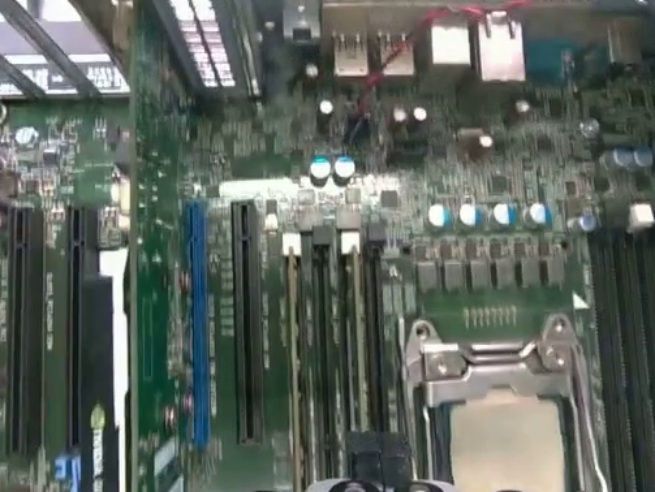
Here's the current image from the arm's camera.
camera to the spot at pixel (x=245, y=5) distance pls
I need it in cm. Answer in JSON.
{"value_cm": 15.6}
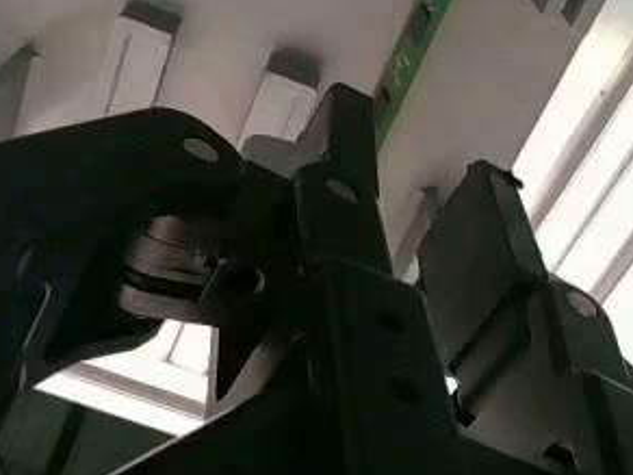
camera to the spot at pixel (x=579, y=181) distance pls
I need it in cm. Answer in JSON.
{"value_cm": 30.1}
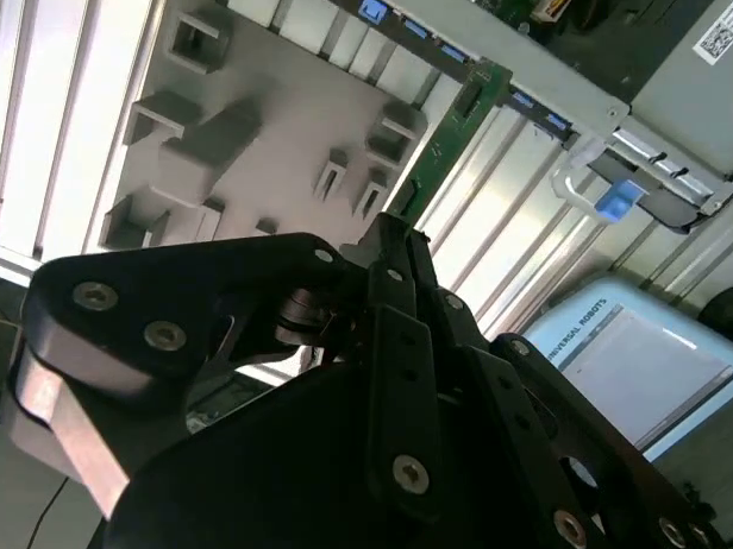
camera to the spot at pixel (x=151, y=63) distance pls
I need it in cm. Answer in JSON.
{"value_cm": 34.4}
